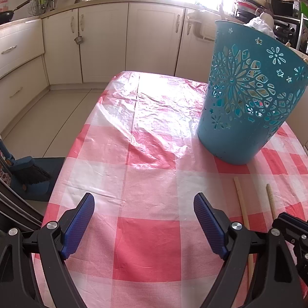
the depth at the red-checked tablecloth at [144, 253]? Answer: approx. 4.0 in
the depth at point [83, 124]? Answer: approx. 32.7 in
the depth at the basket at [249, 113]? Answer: approx. 4.9 in
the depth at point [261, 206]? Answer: approx. 5.6 in
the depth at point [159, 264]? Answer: approx. 3.8 in
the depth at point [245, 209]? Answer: approx. 5.4 in
